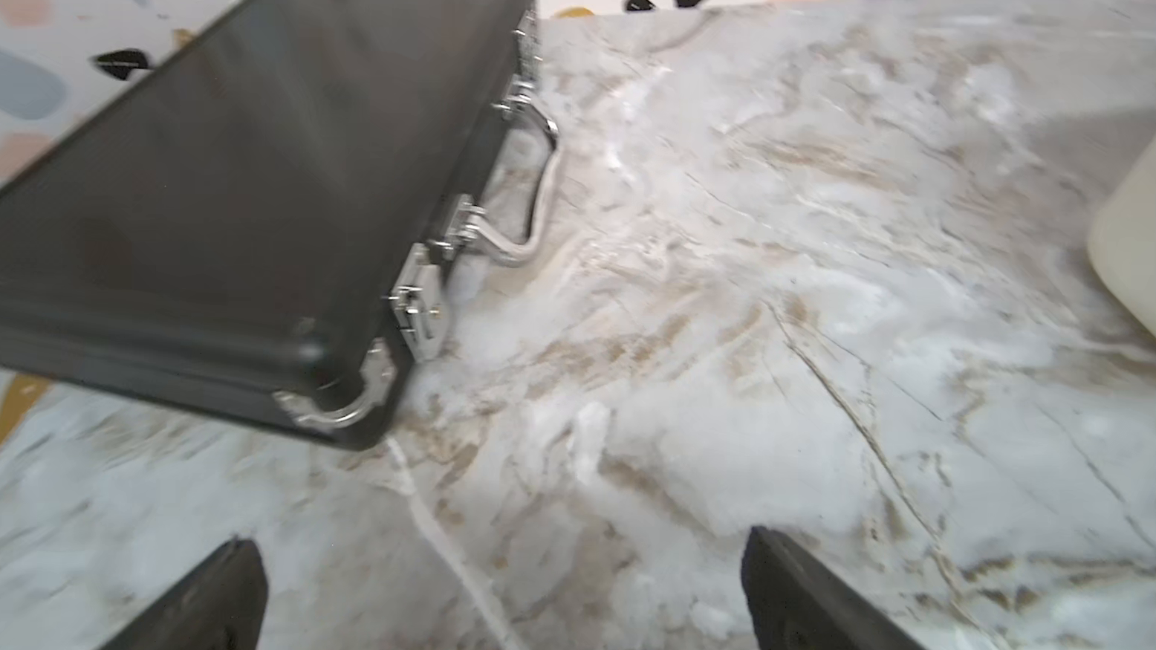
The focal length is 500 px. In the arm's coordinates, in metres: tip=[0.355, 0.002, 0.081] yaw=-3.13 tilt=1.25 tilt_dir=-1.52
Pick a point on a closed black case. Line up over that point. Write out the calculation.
Closed black case: pixel (232, 174)
Where the gripper would land: (533, 646)
Error right in the picture ≈ -0.114 m
Error up in the picture ≈ 0.143 m
Picture right, in the arm's axes = (cos(yaw), sin(yaw)) = (cos(-3.13), sin(-3.13)) = (-1.000, -0.012)
Picture up, in the arm's axes = (-sin(yaw), cos(yaw)) = (0.012, -1.000)
Move = error right * picture right + error up * picture up = -0.114 * (-1.000, -0.012) + 0.143 * (0.012, -1.000) = (0.116, -0.142) m
New position = tip + move = (0.355, 0.002) + (0.116, -0.142) = (0.471, -0.140) m
Distance to move = sqrt(0.116^2 + (-0.142)^2) = 0.183 m
Lined up already (within 0.02 m)? 0.183 >= 0.02, so no
